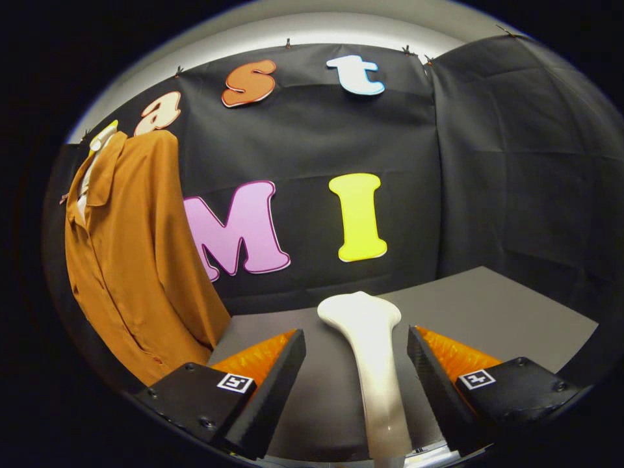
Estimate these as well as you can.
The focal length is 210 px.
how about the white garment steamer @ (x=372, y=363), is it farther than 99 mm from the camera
Yep

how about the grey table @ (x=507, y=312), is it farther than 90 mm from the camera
Yep

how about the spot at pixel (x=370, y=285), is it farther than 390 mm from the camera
Yep

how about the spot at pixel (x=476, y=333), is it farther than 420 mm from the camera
Nope

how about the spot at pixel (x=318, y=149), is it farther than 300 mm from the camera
Yep

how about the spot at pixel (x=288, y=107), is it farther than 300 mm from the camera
Yep

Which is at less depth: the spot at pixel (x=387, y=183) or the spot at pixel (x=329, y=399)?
Looking at the spot at pixel (x=387, y=183) and the spot at pixel (x=329, y=399), what sits nearer the lens is the spot at pixel (x=329, y=399).

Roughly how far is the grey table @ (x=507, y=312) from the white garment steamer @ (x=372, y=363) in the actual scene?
Between the grey table @ (x=507, y=312) and the white garment steamer @ (x=372, y=363), the distance is 250 mm.

